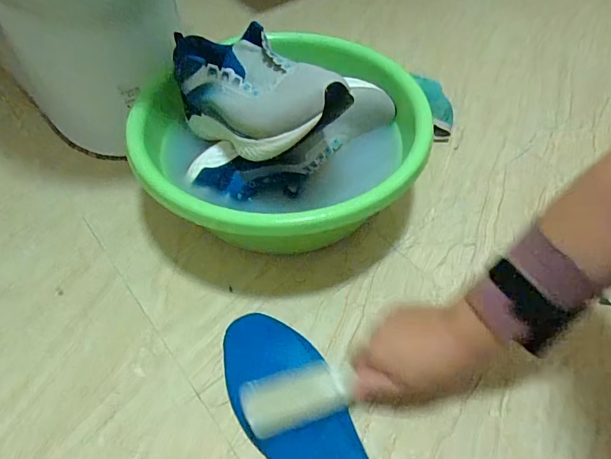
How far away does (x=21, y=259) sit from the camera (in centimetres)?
56.1

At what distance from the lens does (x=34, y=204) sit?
61.4 centimetres

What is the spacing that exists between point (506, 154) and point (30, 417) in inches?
29.82

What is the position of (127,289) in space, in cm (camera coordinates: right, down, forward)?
(-21.8, 7.3, 53.0)

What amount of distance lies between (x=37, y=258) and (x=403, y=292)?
18.55 inches

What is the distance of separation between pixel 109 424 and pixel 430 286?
1.265ft

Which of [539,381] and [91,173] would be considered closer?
[539,381]

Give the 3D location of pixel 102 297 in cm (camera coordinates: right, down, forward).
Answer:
(-24.5, 8.2, 52.2)

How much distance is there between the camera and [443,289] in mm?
527

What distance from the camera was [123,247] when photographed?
563 mm

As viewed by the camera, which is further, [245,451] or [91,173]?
[91,173]

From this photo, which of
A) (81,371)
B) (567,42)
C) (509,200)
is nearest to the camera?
(81,371)

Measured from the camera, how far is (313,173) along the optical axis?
0.53m

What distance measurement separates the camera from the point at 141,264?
548 millimetres

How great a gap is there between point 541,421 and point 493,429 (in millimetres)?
50

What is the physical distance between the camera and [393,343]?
41.2cm

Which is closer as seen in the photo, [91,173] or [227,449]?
[227,449]

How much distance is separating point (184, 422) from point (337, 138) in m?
0.37

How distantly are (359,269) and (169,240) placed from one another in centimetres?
25.1

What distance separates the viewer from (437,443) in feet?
1.41

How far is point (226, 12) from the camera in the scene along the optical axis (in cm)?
117.8

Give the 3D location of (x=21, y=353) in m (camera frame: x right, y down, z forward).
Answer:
(-0.312, 0.136, 0.475)

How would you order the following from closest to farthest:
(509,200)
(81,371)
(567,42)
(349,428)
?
(349,428)
(81,371)
(509,200)
(567,42)
